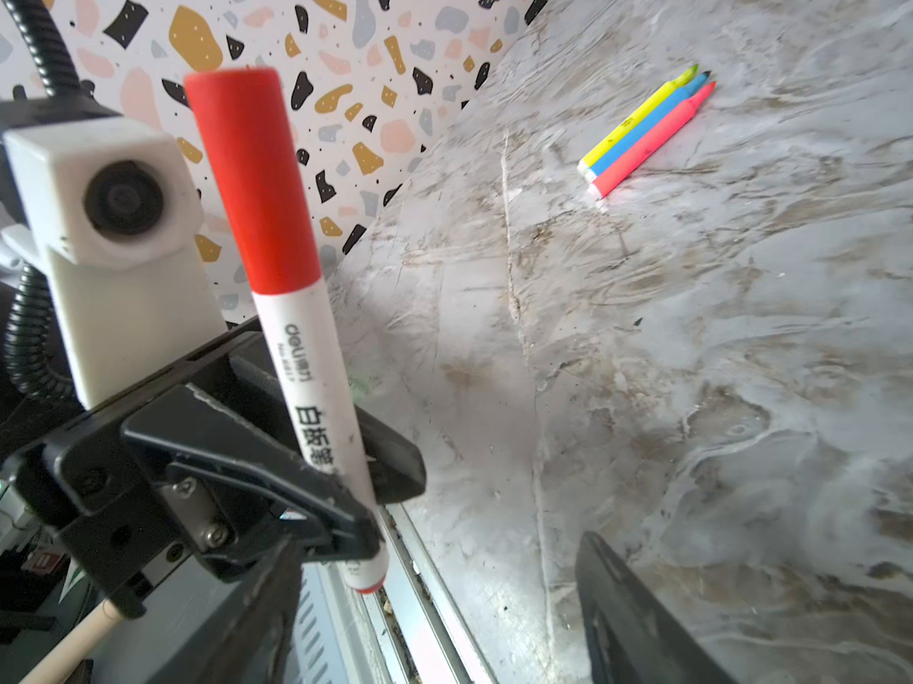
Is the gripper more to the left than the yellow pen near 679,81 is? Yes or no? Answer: yes
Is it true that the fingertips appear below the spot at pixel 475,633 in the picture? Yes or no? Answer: No.
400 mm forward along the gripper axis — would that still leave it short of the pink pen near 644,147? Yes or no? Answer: no
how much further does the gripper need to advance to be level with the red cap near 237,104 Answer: 14 mm from the fingertips.
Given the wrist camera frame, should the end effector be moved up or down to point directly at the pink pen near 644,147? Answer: Move up in the image.
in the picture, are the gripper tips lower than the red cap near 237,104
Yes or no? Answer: Yes.
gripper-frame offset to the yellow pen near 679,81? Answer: It's 214 mm right, 112 mm up and 332 mm forward in the gripper's frame.
